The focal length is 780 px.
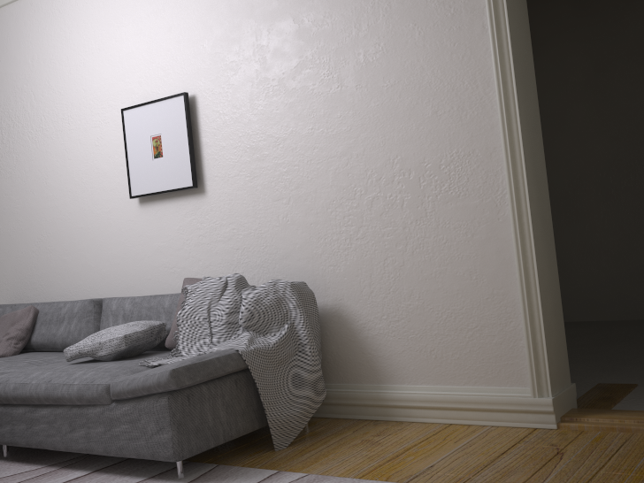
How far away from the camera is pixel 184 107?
15.3 ft

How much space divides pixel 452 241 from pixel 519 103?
0.73 meters

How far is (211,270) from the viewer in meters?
4.72

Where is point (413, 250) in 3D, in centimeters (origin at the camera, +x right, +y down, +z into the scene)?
(46, 5, 390)

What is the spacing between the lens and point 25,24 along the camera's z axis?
5.65 m

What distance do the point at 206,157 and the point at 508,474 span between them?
2.60m

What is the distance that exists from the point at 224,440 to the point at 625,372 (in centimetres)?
243

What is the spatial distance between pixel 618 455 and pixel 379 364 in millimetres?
1340

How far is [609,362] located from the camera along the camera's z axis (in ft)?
16.1

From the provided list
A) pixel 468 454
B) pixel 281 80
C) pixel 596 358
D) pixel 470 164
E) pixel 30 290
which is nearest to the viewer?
pixel 468 454

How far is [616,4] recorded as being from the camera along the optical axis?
21.1ft

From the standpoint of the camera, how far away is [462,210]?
3.73 m

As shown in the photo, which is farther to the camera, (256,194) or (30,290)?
(30,290)

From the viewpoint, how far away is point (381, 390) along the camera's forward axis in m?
4.05

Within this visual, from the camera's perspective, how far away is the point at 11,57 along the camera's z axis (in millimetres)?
5769

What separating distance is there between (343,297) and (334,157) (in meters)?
0.74

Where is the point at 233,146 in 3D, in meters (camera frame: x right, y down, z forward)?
(-0.51, -0.55, 4.56)

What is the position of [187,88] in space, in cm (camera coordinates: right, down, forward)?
(-81, -92, 474)

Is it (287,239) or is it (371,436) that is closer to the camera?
(371,436)

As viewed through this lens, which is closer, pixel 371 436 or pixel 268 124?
pixel 371 436

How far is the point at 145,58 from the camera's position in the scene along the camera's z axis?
4942 mm

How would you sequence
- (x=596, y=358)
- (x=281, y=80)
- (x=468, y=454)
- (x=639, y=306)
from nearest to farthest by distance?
(x=468, y=454) → (x=281, y=80) → (x=596, y=358) → (x=639, y=306)

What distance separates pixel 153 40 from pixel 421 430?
2870mm
